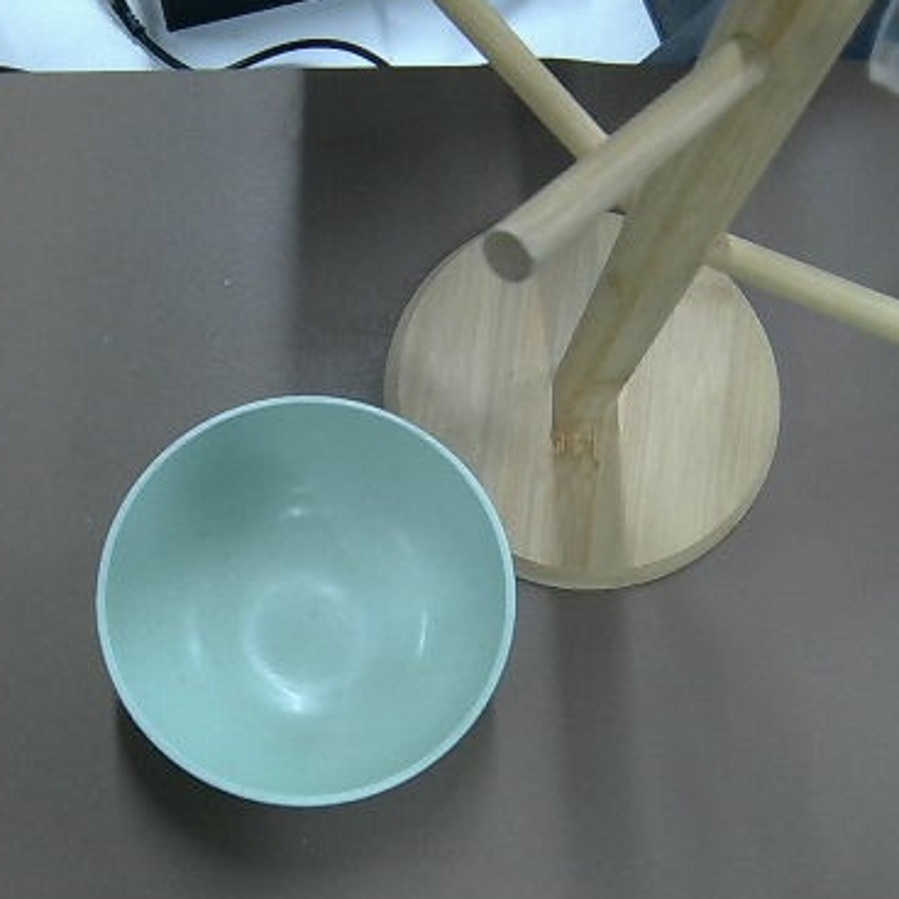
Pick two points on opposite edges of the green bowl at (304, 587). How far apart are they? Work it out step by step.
Real size ≈ 13.3 cm
Edges: (98, 600), (514, 600)
Apparent size = 514 - 98 = 416 px
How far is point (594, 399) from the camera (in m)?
0.40
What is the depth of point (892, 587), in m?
0.42
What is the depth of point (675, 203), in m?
0.28
